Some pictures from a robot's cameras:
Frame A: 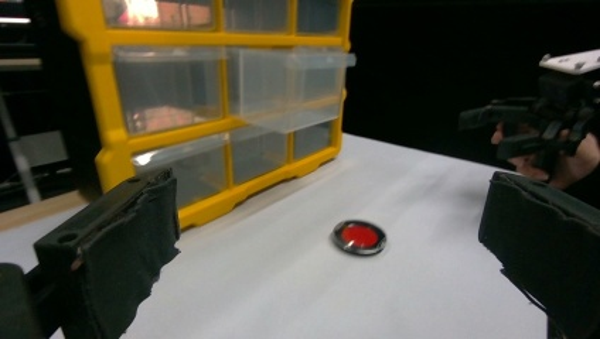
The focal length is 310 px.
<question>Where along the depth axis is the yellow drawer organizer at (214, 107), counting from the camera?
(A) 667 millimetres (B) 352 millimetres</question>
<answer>(B) 352 millimetres</answer>
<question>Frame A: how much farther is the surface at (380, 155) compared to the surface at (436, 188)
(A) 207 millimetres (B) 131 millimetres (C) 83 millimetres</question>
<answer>(B) 131 millimetres</answer>
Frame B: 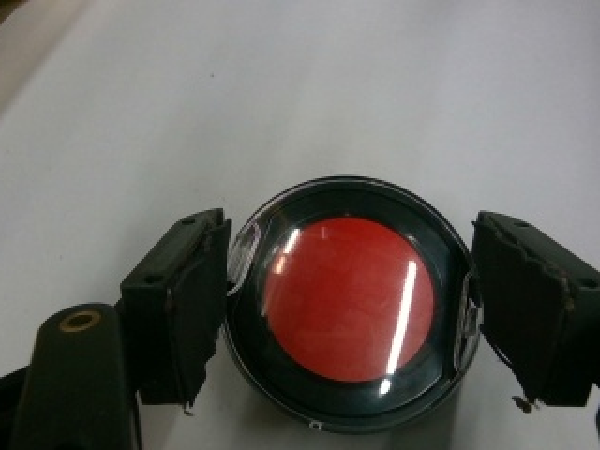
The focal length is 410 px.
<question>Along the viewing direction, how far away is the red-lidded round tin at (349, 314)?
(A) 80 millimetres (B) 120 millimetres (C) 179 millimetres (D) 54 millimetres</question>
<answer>(A) 80 millimetres</answer>
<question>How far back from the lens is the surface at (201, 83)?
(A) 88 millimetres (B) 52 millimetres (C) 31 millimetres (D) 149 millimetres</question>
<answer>(D) 149 millimetres</answer>
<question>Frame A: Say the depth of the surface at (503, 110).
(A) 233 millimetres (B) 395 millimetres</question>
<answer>(B) 395 millimetres</answer>
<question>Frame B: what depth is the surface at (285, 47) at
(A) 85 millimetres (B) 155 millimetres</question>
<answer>(B) 155 millimetres</answer>
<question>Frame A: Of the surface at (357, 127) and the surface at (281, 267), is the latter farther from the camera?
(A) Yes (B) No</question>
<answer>(B) No</answer>
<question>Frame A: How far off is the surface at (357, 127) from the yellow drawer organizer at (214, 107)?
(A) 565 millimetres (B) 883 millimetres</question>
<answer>(A) 565 millimetres</answer>
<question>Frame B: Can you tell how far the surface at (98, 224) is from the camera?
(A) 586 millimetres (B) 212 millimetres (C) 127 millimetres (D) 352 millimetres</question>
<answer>(C) 127 millimetres</answer>
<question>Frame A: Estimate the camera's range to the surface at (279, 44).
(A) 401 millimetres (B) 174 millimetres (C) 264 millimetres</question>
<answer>(A) 401 millimetres</answer>
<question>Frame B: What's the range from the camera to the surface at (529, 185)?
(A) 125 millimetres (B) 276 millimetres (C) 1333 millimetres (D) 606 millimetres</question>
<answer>(A) 125 millimetres</answer>
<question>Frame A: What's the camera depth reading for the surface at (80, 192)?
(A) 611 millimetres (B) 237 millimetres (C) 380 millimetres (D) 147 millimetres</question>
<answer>(C) 380 millimetres</answer>
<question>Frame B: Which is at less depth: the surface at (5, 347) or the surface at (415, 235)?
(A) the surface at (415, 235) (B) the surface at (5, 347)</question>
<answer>(A) the surface at (415, 235)</answer>
